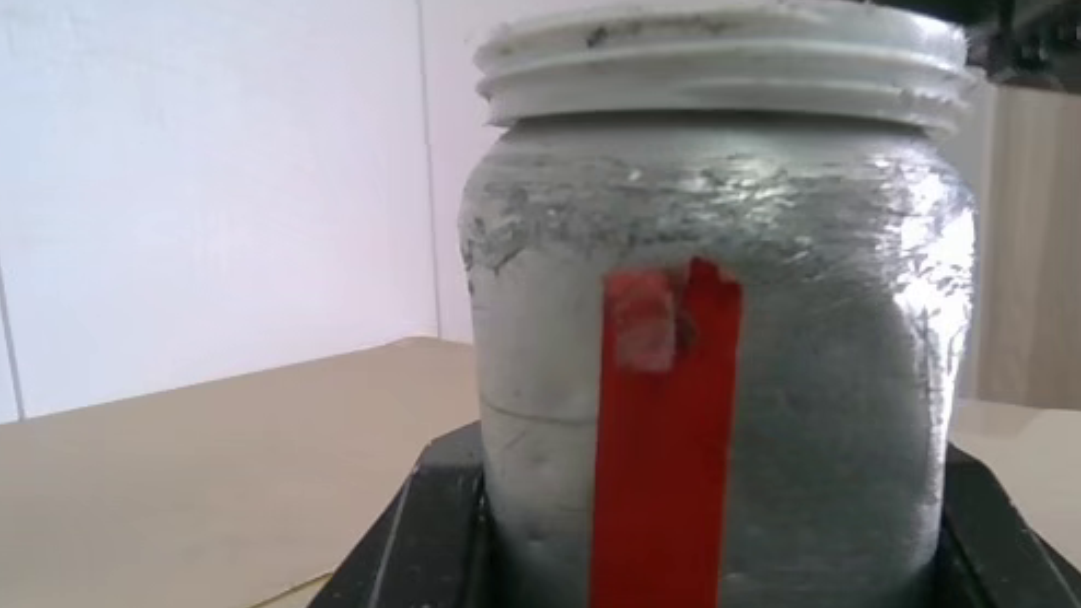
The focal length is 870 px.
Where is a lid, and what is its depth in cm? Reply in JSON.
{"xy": [762, 51], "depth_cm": 5.8}
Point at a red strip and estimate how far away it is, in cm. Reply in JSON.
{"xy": [670, 333], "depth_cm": 5.9}
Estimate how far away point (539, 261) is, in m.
0.064
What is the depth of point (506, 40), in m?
0.064
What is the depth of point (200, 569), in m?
0.352
